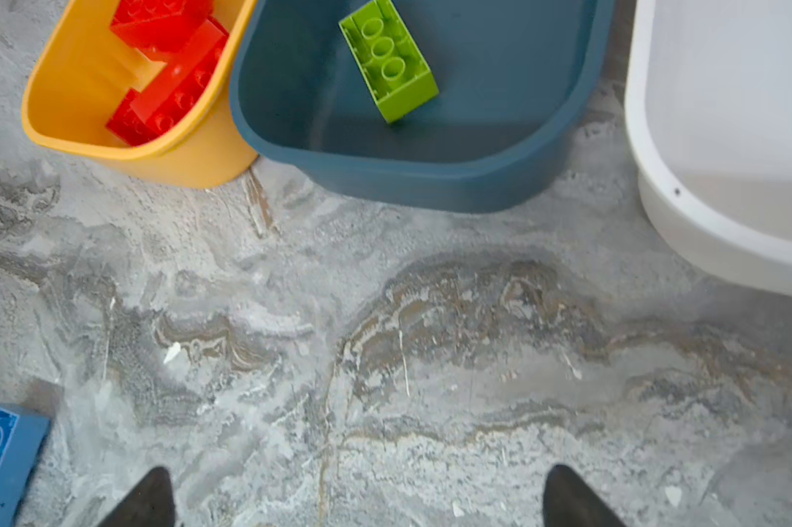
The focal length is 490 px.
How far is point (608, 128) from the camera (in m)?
0.233
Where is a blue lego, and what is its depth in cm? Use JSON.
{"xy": [3, 452], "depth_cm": 27.4}
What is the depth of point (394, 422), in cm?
22.3
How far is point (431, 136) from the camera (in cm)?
26.6
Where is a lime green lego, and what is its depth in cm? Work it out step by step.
Location: (392, 66)
Edges: (361, 71), (414, 42)
Size in pixels = √((414 − 361)² + (71 − 42)²) = 60 px
Actual size ≈ 3.2 cm
Depth = focal length × actual size / size in pixels = 490 × 3.2 / 60 = 26.1 cm
